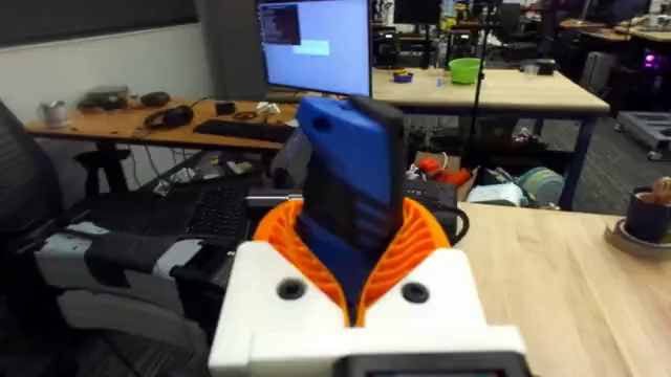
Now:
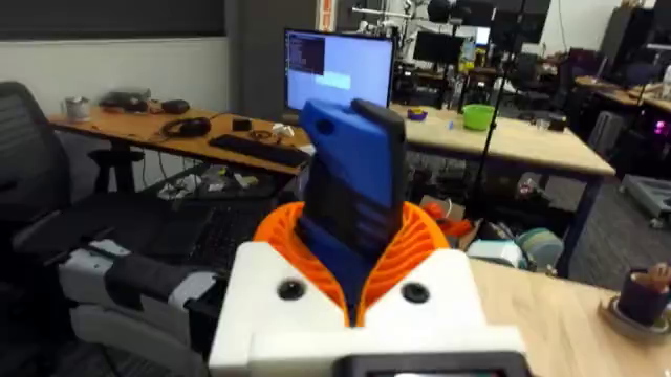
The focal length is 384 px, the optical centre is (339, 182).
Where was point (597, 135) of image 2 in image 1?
[587, 76]
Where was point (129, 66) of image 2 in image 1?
[102, 64]
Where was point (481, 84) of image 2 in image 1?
[465, 36]
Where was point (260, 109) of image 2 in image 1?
[242, 89]
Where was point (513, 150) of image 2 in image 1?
[504, 99]
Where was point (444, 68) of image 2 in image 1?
[425, 29]
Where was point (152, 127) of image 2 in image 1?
[134, 122]
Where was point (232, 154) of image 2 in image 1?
[217, 138]
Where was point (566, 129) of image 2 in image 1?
[556, 73]
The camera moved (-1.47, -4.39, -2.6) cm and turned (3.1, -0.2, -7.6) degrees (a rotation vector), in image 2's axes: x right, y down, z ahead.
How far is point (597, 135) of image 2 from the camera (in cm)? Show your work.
Same point in image 1: (587, 76)
Lens distortion: small
Without the rotation = (587, 76) rotated by (-3.1, 0.2, 7.6) degrees = (597, 131)
Parallax in y = 131 − 135 = -4 px, too small to triangulate
Depth by eye ≈ 438.7 cm
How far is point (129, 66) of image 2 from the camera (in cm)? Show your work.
Same point in image 1: (102, 64)
Lens distortion: small
Without the rotation = (102, 64) rotated by (-3.1, 0.2, 7.6) degrees = (124, 57)
Parallax in y = 57 − 66 = -9 px, too small to triangulate
Depth by eye ≈ 224.7 cm
